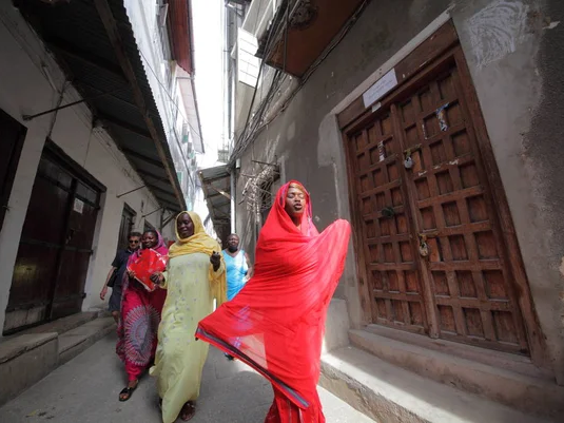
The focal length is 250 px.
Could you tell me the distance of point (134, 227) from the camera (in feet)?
25.2

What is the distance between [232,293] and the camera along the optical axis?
4.02 m

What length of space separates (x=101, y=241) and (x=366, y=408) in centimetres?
585

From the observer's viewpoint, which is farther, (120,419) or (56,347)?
(56,347)

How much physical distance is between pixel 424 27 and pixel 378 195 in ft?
5.30

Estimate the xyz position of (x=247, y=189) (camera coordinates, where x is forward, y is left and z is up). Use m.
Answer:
(6.87, 0.96, 0.61)

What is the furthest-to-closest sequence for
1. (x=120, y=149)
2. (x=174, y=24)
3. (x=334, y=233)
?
(x=174, y=24) > (x=120, y=149) > (x=334, y=233)

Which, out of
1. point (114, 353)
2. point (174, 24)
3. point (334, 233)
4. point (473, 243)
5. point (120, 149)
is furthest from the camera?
point (174, 24)

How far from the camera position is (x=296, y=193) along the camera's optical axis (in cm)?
190

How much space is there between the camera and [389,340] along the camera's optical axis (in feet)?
8.04

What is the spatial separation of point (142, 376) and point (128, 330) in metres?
0.62

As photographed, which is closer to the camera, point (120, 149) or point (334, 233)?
point (334, 233)

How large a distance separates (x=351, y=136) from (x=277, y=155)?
81.5 inches

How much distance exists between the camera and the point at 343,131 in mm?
3384

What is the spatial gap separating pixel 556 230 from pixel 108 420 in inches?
133

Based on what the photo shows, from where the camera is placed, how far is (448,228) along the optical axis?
2.17 metres

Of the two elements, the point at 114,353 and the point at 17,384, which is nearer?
the point at 17,384

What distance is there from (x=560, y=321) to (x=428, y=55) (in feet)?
7.32

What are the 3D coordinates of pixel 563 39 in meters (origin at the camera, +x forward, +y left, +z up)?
(1.56, -1.68, 1.03)

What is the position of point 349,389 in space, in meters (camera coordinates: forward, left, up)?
(2.06, -0.54, -1.44)

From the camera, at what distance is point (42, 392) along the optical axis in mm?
2282

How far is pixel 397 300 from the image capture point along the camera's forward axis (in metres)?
2.57

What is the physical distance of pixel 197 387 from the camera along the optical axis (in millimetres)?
2104
